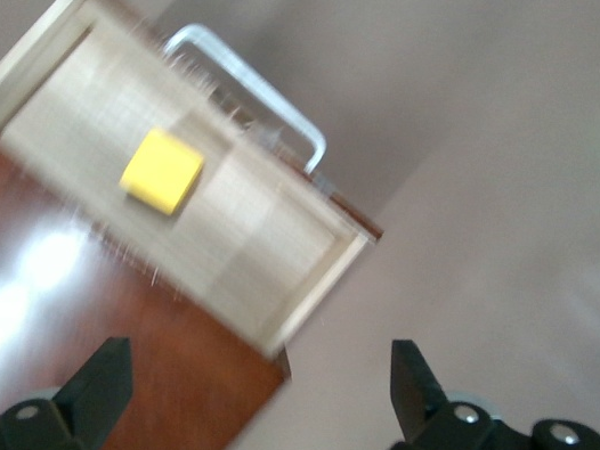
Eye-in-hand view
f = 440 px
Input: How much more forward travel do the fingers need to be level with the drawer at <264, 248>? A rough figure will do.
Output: Around 27 centimeters to go.
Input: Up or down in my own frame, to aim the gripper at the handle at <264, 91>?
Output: You'd move up.
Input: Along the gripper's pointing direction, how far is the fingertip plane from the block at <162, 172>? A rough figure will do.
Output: 21 centimeters or so.
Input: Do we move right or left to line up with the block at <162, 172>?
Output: Confirmed: left.
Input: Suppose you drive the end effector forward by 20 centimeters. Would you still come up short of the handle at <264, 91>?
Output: yes
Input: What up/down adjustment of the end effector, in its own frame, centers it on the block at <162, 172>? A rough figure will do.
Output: It's 6 centimeters up.
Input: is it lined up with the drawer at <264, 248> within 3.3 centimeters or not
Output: yes
